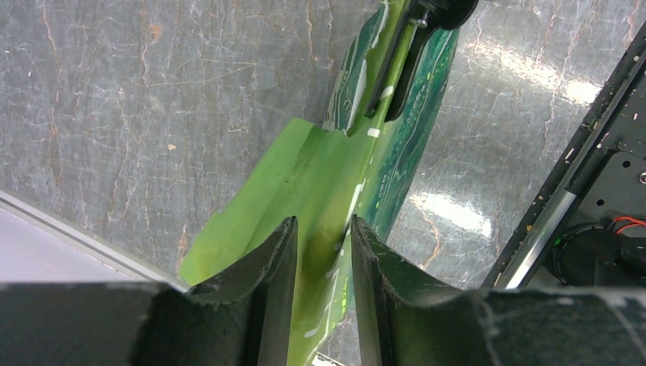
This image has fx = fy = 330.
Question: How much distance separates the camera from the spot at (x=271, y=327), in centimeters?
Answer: It's 7.4 centimeters away.

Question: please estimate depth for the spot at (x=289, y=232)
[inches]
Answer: Around 4.8 inches.

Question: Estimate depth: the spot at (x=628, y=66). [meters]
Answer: 0.294 meters or so.

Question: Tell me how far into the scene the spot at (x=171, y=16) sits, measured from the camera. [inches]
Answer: That's 13.9 inches.

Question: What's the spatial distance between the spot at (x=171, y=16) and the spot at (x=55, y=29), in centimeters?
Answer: Around 14.7 centimeters.

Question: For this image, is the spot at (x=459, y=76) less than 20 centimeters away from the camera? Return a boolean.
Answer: False

